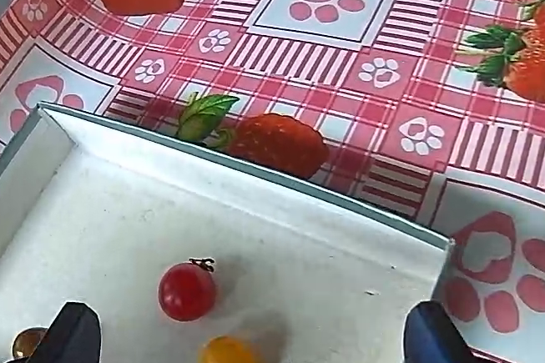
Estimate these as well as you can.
1. width of the red tomato located at (186, 292) (centimetres)? Number only.
2.1
2. Depth estimate for the red tomato located at (186, 292), please. (Unit: centimetres) Number only.
18.2
